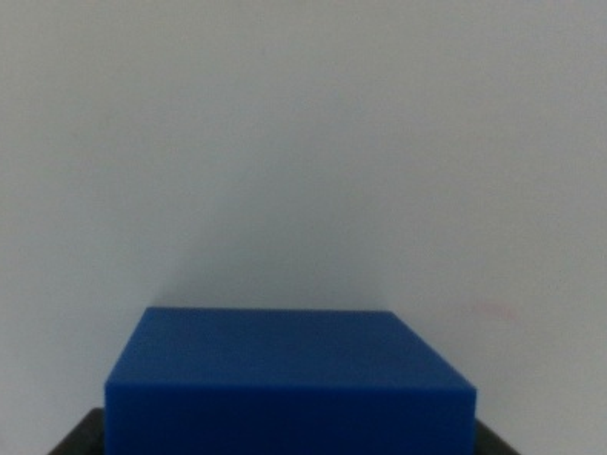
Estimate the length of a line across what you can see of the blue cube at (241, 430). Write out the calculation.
True span ≈ 5.4 cm
Endpoints: (105, 430), (474, 430)
Apparent span = 474 - 105 = 369 px
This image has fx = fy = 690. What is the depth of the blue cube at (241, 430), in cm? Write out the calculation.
Distance = focal length · true span / apparent span = 690 · 5.4 / 369 = 10.1 cm
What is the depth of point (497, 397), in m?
0.162
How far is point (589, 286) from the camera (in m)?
0.157
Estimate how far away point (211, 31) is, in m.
0.149
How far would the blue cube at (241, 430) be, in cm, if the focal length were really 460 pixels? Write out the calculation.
Distance = focal length · true span / apparent span = 460 · 5.4 / 369 = 6.7 cm
